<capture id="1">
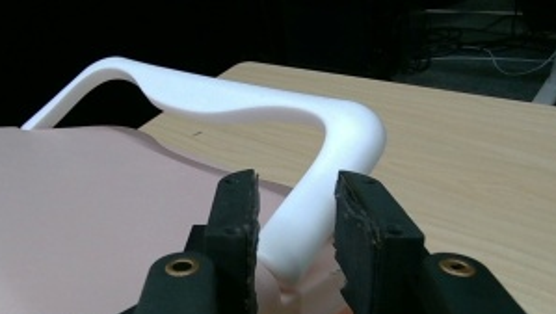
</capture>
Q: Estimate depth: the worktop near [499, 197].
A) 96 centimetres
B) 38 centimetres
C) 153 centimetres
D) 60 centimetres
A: B
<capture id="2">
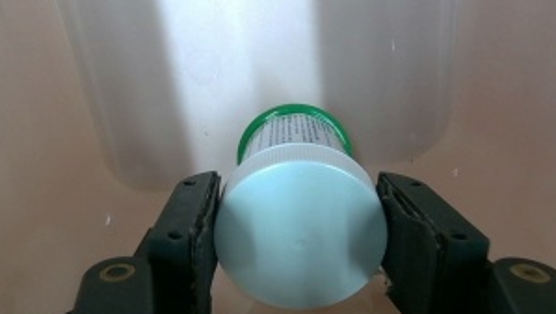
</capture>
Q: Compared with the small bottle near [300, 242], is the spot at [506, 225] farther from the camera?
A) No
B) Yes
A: B
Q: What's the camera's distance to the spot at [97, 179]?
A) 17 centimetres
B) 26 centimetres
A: A
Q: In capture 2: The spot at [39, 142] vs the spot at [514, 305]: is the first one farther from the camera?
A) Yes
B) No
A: A
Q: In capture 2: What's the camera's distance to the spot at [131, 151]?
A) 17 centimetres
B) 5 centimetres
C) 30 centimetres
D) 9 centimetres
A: A
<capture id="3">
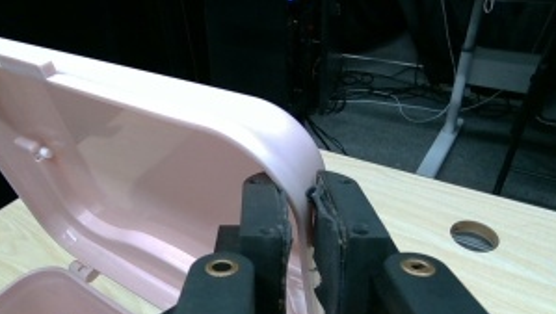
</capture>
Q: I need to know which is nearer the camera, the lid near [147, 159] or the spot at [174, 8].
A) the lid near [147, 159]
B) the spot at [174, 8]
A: A
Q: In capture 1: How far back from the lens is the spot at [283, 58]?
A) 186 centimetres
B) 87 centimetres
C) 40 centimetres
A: A
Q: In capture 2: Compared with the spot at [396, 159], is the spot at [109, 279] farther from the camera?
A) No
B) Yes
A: A
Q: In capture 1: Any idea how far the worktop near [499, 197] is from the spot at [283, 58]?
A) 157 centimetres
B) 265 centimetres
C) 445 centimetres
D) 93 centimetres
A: A
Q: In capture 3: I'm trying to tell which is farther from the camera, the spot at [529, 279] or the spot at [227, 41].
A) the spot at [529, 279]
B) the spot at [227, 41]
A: B
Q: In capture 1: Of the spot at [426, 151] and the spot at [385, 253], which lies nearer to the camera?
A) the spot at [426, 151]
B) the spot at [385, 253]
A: B
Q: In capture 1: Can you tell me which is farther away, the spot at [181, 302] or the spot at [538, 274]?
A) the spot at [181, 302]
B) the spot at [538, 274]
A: B
